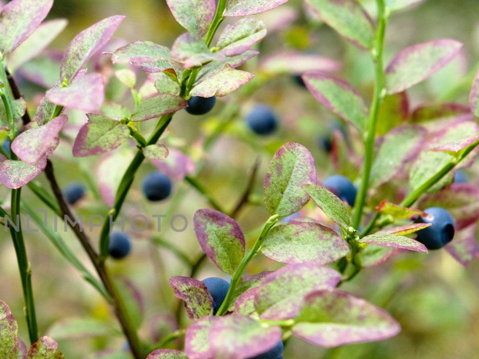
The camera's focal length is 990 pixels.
What's the overall length of the pink-tinged leaf at 342,320? I need it in mm.
Answer: 15 millimeters
